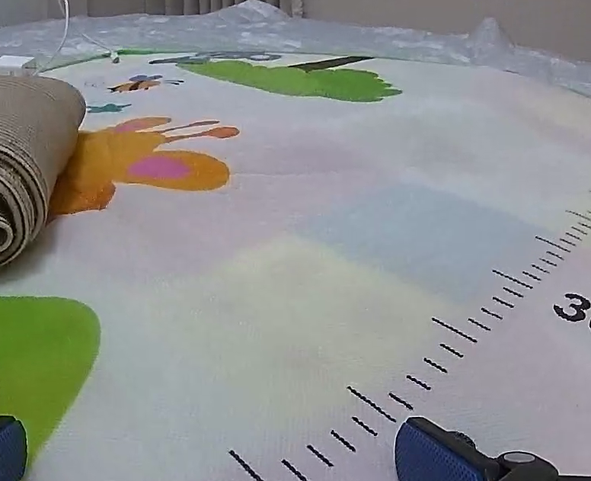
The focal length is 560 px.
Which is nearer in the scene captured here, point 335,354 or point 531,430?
point 531,430

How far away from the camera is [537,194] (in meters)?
0.322

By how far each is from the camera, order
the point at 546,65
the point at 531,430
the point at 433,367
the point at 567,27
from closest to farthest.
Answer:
the point at 531,430 → the point at 433,367 → the point at 546,65 → the point at 567,27

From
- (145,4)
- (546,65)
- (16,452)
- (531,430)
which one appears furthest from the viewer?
(145,4)

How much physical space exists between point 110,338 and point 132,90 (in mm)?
419

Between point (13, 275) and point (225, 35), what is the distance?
0.860m

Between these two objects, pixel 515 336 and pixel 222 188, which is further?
pixel 222 188

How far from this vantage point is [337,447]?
0.494 ft

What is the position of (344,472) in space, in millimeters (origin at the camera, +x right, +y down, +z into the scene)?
(14, 61, 142)

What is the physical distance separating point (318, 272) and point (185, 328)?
6.4 cm

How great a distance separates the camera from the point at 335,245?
0.255 meters

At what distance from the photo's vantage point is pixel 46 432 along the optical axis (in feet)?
0.479

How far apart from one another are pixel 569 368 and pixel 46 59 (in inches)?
32.86

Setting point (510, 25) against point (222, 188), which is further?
point (510, 25)

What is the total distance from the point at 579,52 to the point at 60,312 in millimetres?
2098

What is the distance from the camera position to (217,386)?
17.1cm

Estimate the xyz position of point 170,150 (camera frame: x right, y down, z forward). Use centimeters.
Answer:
(-7.5, -5.6, 33.9)

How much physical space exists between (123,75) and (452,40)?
25.95 inches

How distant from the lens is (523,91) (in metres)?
0.559

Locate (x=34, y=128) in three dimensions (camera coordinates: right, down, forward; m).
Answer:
(-0.128, -0.058, 0.259)

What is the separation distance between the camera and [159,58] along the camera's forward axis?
73.2cm

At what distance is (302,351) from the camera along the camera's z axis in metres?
0.188

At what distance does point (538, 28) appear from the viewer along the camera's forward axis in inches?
72.98
